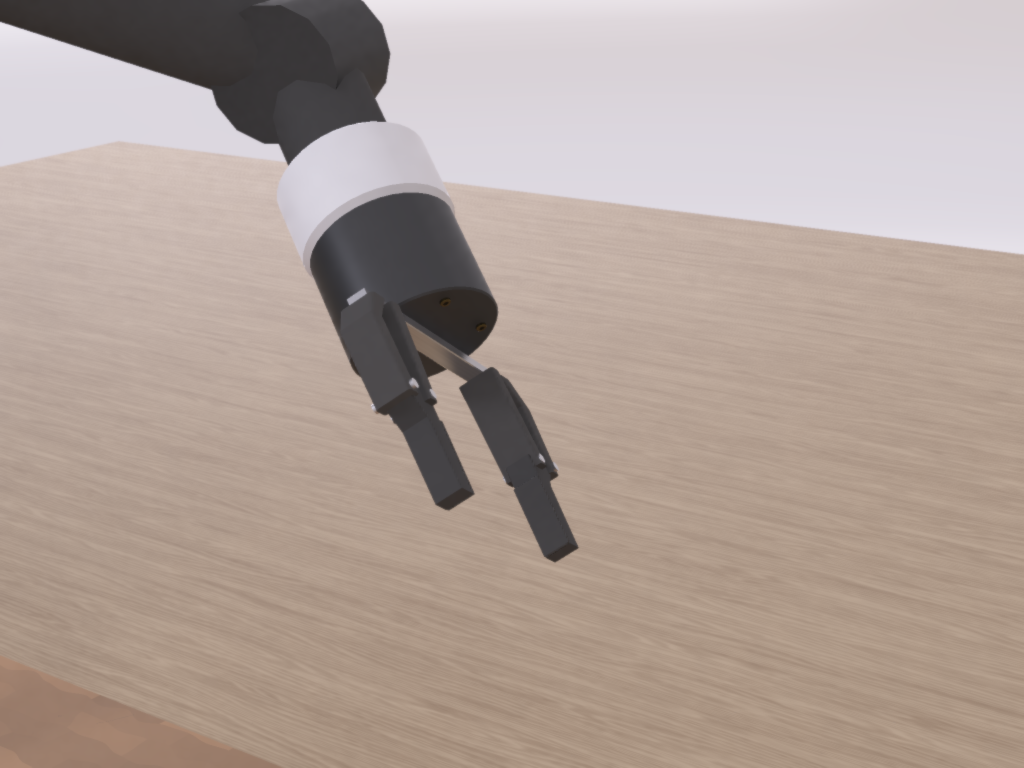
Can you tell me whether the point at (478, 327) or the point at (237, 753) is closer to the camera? point at (478, 327)
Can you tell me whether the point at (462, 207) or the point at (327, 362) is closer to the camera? point at (327, 362)
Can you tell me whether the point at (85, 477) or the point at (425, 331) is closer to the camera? point at (425, 331)
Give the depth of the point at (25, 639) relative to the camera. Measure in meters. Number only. 2.92
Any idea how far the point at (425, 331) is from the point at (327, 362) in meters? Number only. 3.56
